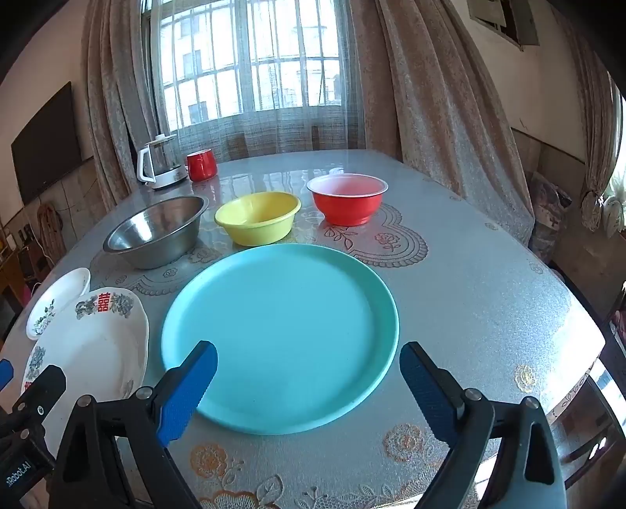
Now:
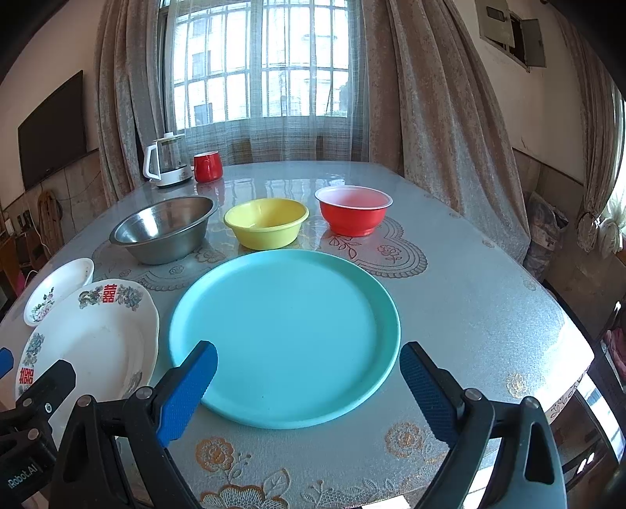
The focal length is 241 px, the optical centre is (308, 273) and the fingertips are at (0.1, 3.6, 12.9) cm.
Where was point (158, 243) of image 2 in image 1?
[151, 247]
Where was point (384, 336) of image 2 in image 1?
[381, 331]
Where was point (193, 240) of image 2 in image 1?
[186, 241]
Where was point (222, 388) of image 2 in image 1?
[216, 394]
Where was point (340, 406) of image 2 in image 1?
[335, 409]
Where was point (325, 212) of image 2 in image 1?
[319, 202]
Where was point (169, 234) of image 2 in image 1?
[161, 237]
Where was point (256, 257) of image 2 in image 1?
[249, 254]
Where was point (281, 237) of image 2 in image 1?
[273, 231]
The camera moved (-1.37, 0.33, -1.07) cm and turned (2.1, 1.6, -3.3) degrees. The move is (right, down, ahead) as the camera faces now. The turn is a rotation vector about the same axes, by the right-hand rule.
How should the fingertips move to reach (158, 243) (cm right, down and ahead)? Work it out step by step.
In image 1: (151, 247)
Lens distortion: too large to triangulate
Estimated depth: about 25.4 cm
Right of the camera: about -18.4 cm
Down from the camera: about -3.7 cm
From the fingertips = (right, down, depth) - fingertips = (-18.4, -3.7, 25.4) - (0.1, 3.6, 12.9) = (-18.5, -7.3, 12.5) cm
Between the fingers? no
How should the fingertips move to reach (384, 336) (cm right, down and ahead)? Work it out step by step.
In image 1: (381, 331)
Lens distortion: small
With the camera's turn undone = (381, 331) rotated by (-2.1, -1.6, 3.3) degrees = (371, 344)
Disparity in x = 371 - 384 = -13 px
Pixels from centre = 371 - 308 = 63 px
Depth = (focal length * move right - pixels from centre * move ahead) / disparity = (241 * (-1.37) - 63 * (-1.07)) / (-13) = (-330.17 - (-67.41)) / (-13) = -262.76 / (-13) = 20.2 cm
Right of the camera: about 6.8 cm
Down from the camera: about 5.6 cm
From the fingertips = (right, down, depth) - fingertips = (6.8, 5.6, 20.2) - (0.1, 3.6, 12.9) = (6.7, 2.0, 7.3) cm
Between the fingers? no
